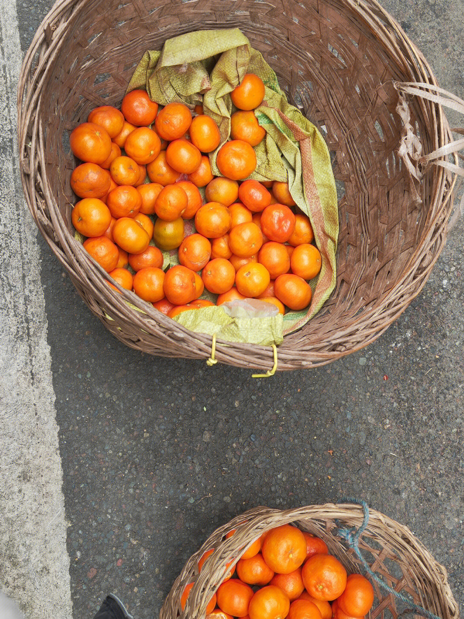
Range to the pile of mandarin oranges seen at column 168, row 194 in centimetres? A rough figure will do. Digits only.
=> 107
Range to the green plastic sack seen at column 276, row 152 in centimetres? A rough figure will do. Digits only.
=> 119
Range to the point at column 202, row 428 in centimetres? A rough figure will do. Digits only.
=> 125
